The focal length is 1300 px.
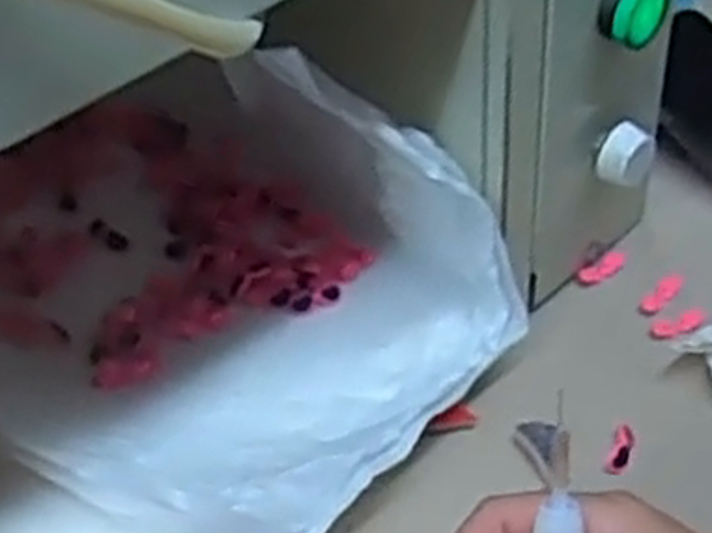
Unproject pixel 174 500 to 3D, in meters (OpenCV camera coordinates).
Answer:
(-0.065, 0.084, 0.467)

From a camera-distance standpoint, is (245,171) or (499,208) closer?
(499,208)

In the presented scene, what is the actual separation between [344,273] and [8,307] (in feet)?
0.483

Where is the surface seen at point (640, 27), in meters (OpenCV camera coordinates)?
(0.111, -0.093, 0.508)

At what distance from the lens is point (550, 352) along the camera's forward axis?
0.574 m

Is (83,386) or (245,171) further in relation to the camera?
(245,171)

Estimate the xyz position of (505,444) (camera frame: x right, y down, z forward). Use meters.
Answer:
(0.062, 0.074, 0.534)

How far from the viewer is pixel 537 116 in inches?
20.20

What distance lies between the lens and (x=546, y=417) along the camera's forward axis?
0.545 m

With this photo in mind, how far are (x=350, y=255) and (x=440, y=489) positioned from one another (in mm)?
123

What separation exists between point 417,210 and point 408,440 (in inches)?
4.38

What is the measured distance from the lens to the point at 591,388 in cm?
55.9

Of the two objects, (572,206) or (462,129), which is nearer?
(462,129)

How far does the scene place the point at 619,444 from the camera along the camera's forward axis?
527 millimetres

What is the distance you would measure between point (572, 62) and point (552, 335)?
0.125 m

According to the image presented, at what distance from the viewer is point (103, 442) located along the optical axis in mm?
509

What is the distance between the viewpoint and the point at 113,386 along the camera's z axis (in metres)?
0.547

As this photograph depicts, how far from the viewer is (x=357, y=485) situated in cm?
47.7

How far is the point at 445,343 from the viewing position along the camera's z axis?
55.2cm

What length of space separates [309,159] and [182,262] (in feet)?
0.245

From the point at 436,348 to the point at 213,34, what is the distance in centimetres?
23.3
